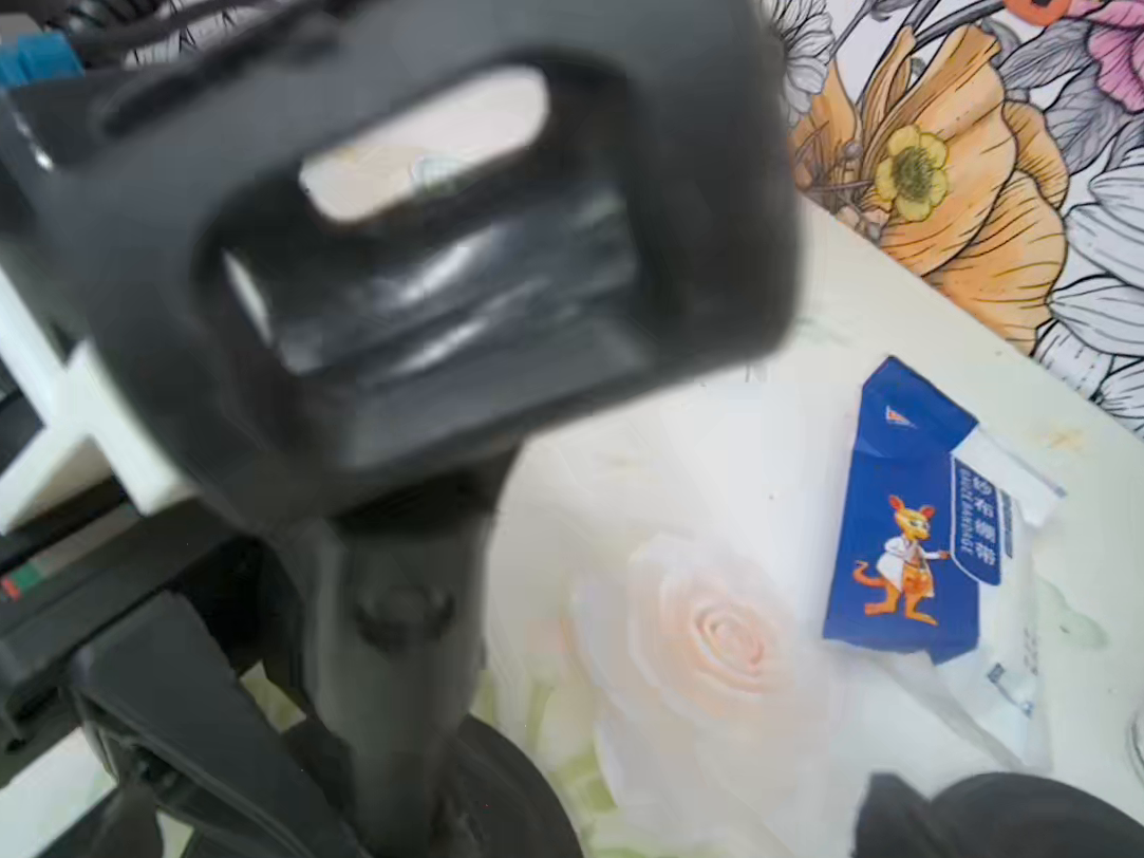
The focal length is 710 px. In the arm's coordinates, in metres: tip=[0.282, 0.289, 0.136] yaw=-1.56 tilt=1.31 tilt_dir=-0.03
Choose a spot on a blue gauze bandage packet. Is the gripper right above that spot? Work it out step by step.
Blue gauze bandage packet: pixel (930, 596)
Where the gripper would land: below the picture
Offset right in the picture ≈ 0.171 m
Offset up in the picture ≈ 0.114 m
Picture right, in the arm's axes = (cos(yaw), sin(yaw)) = (cos(-1.56), sin(-1.56)) = (0.011, -1.000)
Picture up, in the arm's axes = (-sin(yaw), cos(yaw)) = (1.000, 0.011)
Move = offset right × picture right + offset up × picture up = 0.171 × (0.011, -1.000) + 0.114 × (1.000, 0.011) = (0.116, -0.170) m
New position = tip + move = (0.282, 0.289) + (0.116, -0.170) = (0.398, 0.119) m
Distance to move = √(0.116² + (-0.170)²) = 0.206 m
Lined up (within 0.02 m)? 0.206 ≥ 0.02, so no
